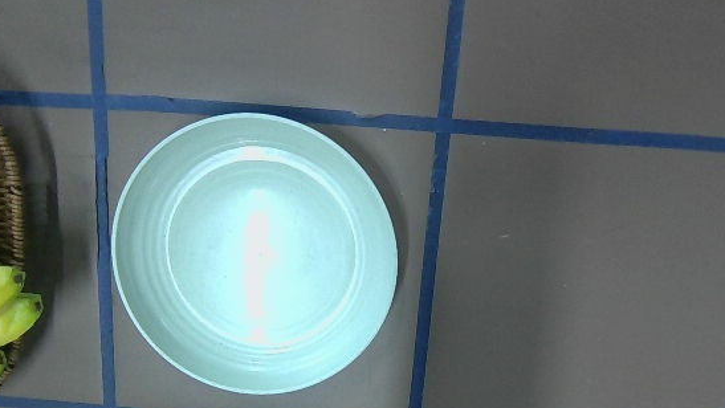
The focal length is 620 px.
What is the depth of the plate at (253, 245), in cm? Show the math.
Actual size ≈ 19.5 cm
Edges: (111, 253), (396, 253)
Size in the image = 396 − 111 = 285 px
Distance = focal length × actual size ÷ size in the image = 620 × 19.5 ÷ 285 = 42.4 cm
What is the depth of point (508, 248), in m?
0.438
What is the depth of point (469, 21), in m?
0.401
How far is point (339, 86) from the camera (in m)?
0.414
